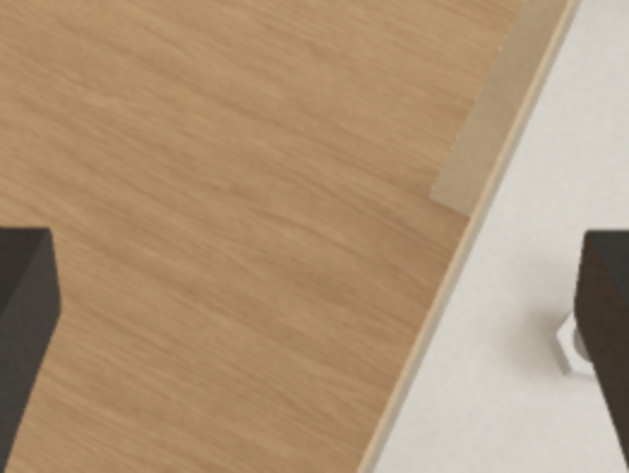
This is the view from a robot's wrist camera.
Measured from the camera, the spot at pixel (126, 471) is 113.2 centimetres away.
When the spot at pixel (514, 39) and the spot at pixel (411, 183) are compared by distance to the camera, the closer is the spot at pixel (514, 39).
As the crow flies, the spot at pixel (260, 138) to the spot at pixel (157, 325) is 28.0 centimetres.
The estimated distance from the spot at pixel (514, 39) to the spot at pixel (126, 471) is 66.9 centimetres.
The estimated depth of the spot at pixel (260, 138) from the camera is 126.1 centimetres.
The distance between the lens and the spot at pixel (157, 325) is 118.2 centimetres.
